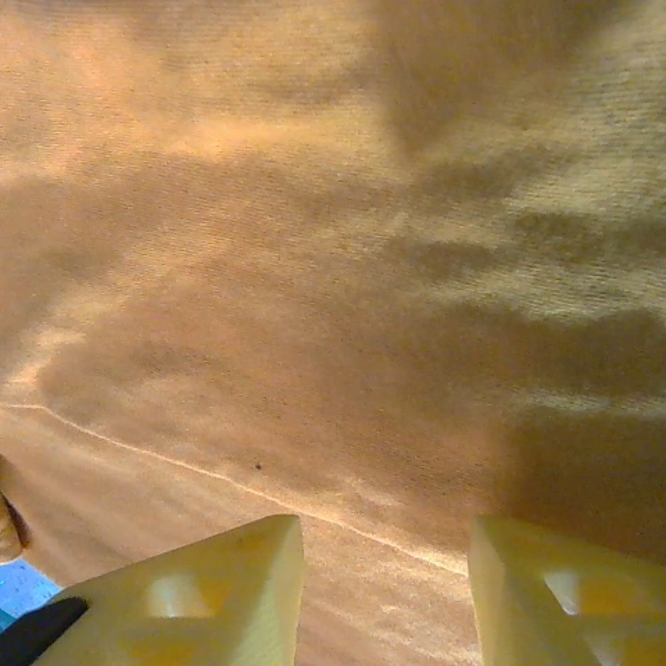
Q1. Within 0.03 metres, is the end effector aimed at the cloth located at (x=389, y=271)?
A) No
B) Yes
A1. A)

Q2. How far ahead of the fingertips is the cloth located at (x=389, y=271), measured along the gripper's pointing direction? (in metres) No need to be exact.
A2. 0.02 metres.

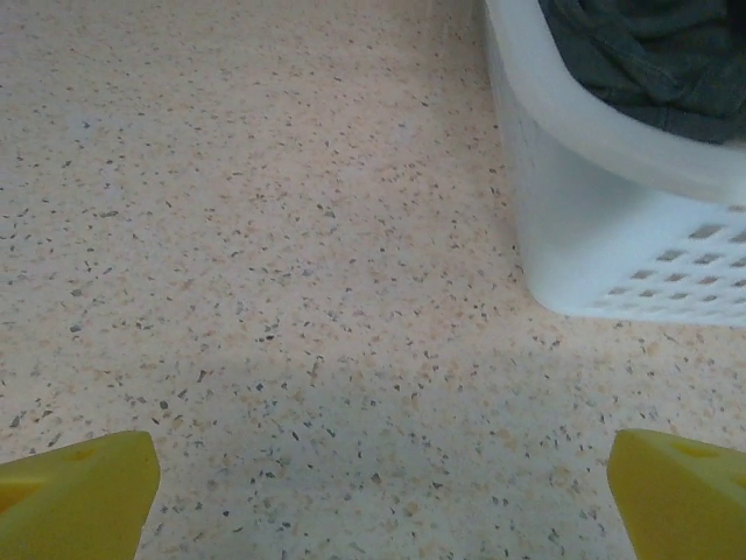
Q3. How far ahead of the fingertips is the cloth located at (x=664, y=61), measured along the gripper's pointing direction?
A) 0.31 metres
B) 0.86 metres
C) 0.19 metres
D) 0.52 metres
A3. C)

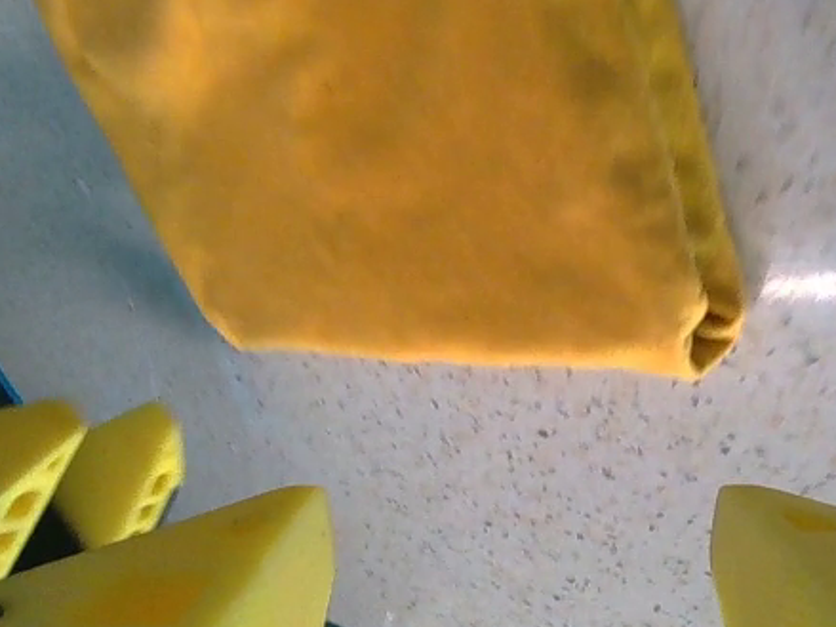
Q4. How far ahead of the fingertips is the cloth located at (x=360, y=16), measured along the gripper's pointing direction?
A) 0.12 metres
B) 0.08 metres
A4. A)

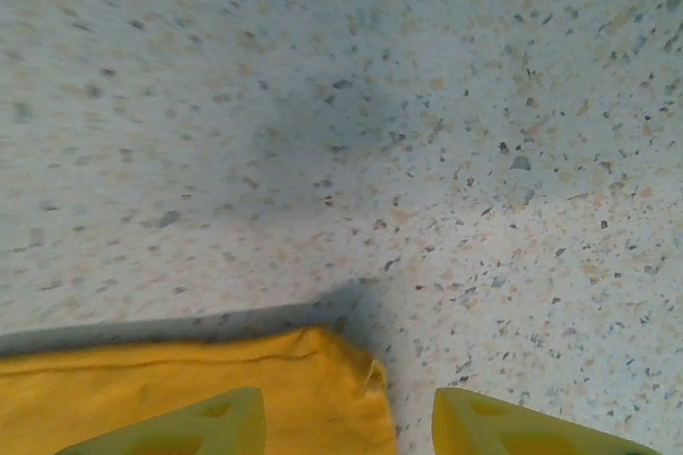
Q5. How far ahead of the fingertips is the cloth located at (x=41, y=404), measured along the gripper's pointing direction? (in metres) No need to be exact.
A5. 0.03 metres.

